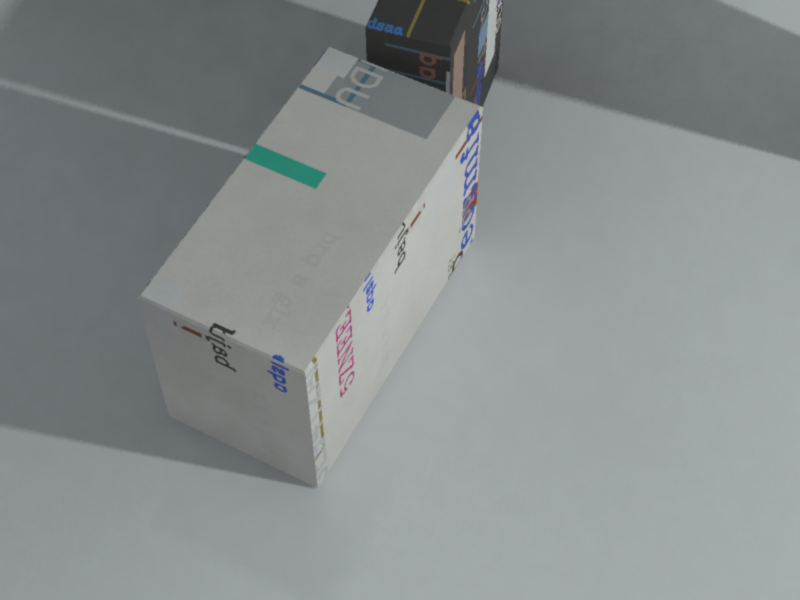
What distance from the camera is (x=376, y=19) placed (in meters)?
0.510

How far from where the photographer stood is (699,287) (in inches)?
21.80

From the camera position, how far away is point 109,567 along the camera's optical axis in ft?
1.613

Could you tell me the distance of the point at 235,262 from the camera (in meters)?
0.467

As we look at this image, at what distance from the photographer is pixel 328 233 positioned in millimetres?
473

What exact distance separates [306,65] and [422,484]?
200 millimetres

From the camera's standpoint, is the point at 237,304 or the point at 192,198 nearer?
the point at 237,304

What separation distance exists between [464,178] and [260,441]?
0.116 meters

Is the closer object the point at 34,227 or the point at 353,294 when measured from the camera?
the point at 353,294

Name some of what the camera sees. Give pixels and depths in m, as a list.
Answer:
- box (316, 263): 0.467 m

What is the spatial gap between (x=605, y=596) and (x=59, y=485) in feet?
0.619

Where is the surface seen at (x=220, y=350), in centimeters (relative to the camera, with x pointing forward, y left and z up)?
(46.1, 5.6, -1.6)

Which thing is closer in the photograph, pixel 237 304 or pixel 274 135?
pixel 237 304

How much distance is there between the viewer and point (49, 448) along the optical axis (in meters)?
0.517

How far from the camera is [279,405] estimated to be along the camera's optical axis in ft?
1.543

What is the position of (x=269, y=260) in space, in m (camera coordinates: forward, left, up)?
(0.468, 0.041, 0.012)

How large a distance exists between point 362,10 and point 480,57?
0.290 feet

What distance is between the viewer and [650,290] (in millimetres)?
553
